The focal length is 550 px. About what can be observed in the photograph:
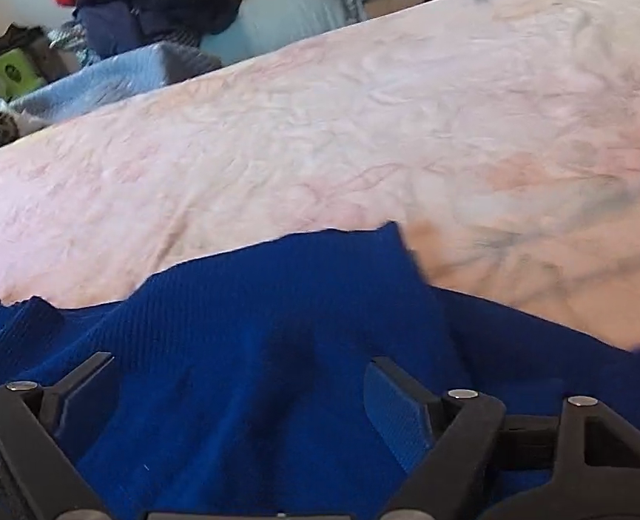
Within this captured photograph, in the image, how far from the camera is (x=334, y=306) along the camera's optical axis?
0.761ft

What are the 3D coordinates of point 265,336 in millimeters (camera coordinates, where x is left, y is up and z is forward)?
(22, -32, 229)

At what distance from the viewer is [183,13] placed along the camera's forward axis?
1558 mm

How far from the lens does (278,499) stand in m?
0.16

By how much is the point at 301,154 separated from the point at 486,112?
131 mm

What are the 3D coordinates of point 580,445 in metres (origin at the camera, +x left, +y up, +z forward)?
(-0.041, -0.028, 0.075)

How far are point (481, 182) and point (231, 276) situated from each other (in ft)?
0.46

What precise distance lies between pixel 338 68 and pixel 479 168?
0.24 metres

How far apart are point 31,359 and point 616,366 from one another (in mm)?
266

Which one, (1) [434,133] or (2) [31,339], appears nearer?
(2) [31,339]

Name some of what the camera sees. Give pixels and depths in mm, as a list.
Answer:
- pink bedspread (477, 124): 335 mm
- blue garment (255, 353): 223 mm

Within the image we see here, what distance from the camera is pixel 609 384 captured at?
0.16 metres

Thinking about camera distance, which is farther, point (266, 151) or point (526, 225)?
point (266, 151)

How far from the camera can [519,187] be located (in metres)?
0.27

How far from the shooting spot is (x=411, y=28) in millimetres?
513

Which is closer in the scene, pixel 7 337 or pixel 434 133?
pixel 7 337

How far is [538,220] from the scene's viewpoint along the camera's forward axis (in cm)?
24.7

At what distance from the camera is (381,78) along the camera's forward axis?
44.2cm
